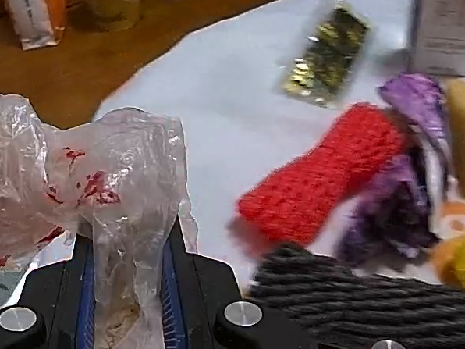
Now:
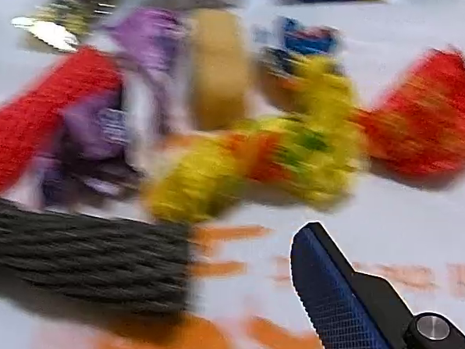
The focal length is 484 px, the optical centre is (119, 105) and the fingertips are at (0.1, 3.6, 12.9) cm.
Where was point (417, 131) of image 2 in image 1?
out of view
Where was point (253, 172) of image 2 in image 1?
out of view
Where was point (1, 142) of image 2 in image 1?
[303, 198]
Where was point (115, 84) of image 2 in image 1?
[410, 150]
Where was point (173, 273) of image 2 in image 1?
out of view
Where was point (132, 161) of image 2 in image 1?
[431, 226]
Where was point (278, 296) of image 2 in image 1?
out of view
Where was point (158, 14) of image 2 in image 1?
[428, 82]
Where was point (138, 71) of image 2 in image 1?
[427, 138]
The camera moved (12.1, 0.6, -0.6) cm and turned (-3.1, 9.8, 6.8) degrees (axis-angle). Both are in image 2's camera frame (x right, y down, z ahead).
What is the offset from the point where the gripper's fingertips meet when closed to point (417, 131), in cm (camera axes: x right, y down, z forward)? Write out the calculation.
Same point in image 1: out of view, so can't triangulate
Depth ≈ 20.3 cm
Right of the camera ≈ 14.5 cm
Down from the camera ≈ 1.3 cm
From the fingertips = (right, down, depth) − fingertips = (14.5, 1.3, 20.3) − (0.1, 3.6, 12.9) = (14.4, -2.3, 7.4) cm
Between the fingers? no
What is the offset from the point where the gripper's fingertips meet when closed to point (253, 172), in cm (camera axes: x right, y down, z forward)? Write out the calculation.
Same point in image 1: out of view, so can't triangulate
Depth ≈ 21.6 cm
Right of the camera ≈ 6.2 cm
Down from the camera ≈ 3.1 cm
From the fingertips = (right, down, depth) − fingertips = (6.2, 3.1, 21.6) − (0.1, 3.6, 12.9) = (6.1, -0.5, 8.7) cm
Between the fingers? no
